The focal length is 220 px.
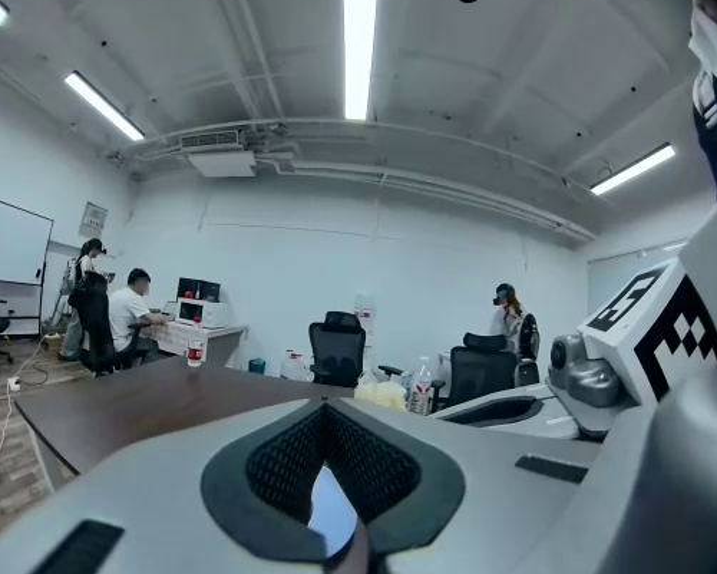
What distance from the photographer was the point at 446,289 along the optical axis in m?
3.278

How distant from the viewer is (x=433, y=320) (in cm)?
315.8

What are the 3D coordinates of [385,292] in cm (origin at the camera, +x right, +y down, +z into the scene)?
(38.5, 7.1, 315.6)

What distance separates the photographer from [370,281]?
10.369ft

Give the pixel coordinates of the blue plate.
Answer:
(327, 502)

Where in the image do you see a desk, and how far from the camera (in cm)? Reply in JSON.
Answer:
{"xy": [134, 389], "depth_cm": 44.2}

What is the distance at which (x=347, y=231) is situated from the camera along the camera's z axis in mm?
3266

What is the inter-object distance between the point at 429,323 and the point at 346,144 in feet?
9.473

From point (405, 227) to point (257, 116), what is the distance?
270.1 centimetres

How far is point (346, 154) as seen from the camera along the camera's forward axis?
3006 millimetres

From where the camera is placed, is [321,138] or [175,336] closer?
[175,336]

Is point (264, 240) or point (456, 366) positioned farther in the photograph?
point (264, 240)

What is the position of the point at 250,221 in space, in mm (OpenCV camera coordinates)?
(-1698, -1068, 3116)

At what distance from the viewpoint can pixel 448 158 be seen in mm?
3145

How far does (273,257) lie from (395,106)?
9.440 ft

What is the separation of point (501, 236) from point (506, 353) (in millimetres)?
2684

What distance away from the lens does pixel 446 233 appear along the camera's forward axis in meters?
3.456

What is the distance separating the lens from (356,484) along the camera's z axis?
0.074 m

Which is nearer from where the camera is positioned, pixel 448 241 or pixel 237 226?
pixel 237 226
